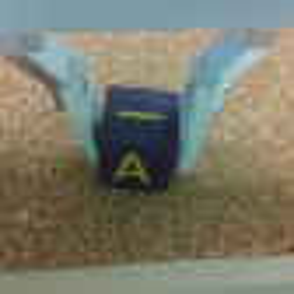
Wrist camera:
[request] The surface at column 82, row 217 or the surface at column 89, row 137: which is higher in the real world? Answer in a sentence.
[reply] The surface at column 89, row 137 is higher.
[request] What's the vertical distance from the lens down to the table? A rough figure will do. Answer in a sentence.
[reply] The camera is at 16 centimetres.
